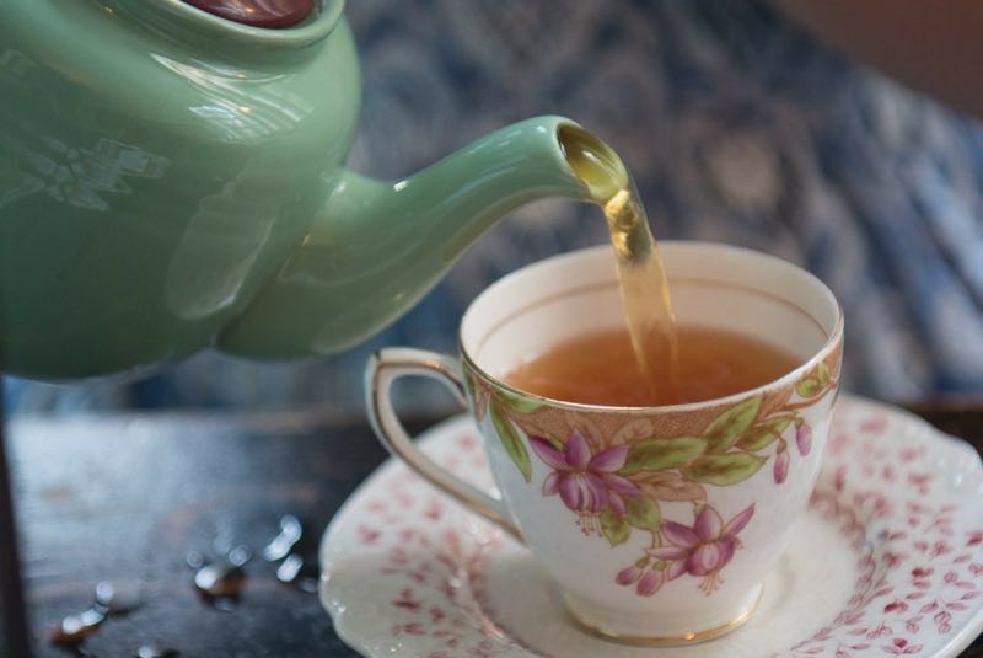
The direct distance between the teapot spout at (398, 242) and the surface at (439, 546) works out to 82mm.
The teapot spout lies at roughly 429mm from the camera.
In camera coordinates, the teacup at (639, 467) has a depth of 400mm.
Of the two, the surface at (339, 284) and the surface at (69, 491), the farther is the surface at (69, 491).
